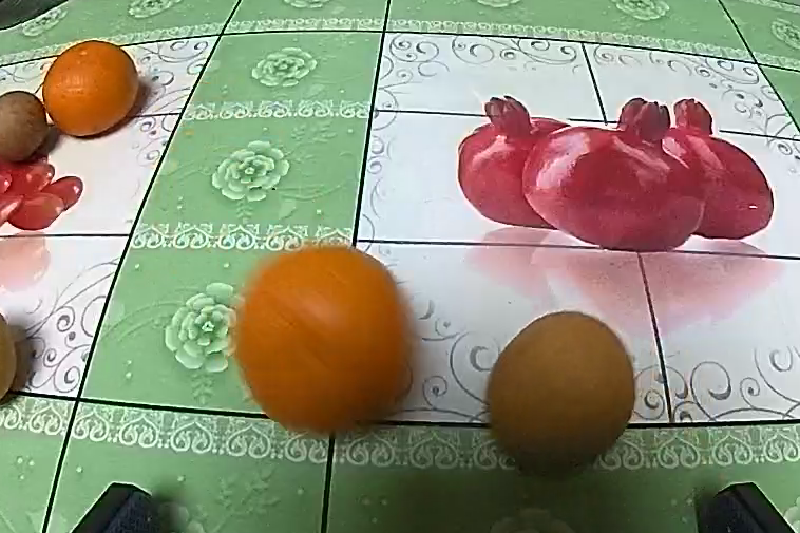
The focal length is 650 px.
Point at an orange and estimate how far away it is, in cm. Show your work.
Position in the image: (322, 342)
Opposite edges: (298, 249), (345, 428)
Apparent size = sqrt((345 - 298)^2 + (428 - 249)^2) = 185 px
Actual size ≈ 3.2 cm
Depth = focal length * actual size / apparent size = 650 * 3.2 / 185 = 11.2 cm
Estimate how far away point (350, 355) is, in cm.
10.5
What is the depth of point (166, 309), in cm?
14.0
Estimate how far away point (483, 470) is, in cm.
11.8
